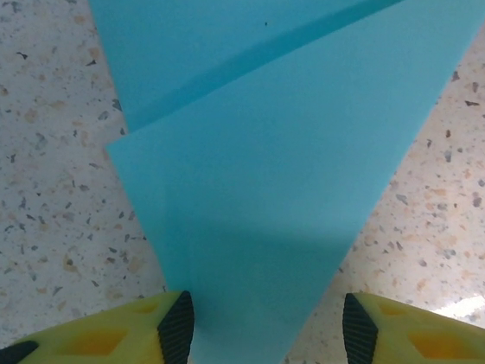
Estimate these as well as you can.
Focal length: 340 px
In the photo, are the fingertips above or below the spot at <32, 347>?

above

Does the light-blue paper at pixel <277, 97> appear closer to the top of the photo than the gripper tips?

yes

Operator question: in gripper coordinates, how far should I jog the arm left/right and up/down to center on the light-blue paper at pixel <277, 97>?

0.2 centimeters right / 5.0 centimeters up

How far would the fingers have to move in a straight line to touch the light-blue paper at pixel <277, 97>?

about 6.2 centimeters

